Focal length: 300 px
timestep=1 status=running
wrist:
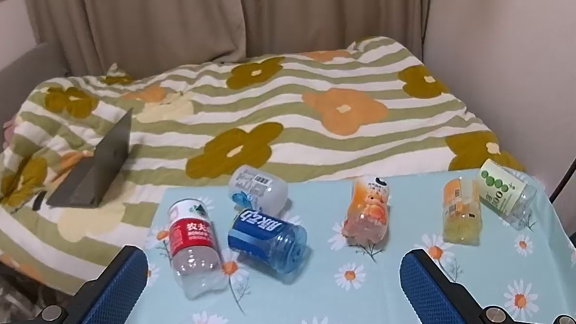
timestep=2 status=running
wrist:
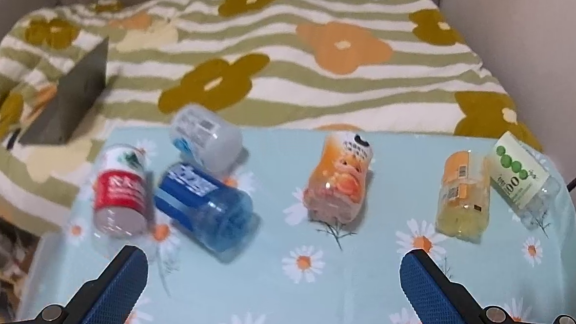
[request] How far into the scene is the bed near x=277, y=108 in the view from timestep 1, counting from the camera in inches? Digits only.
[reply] 38.6
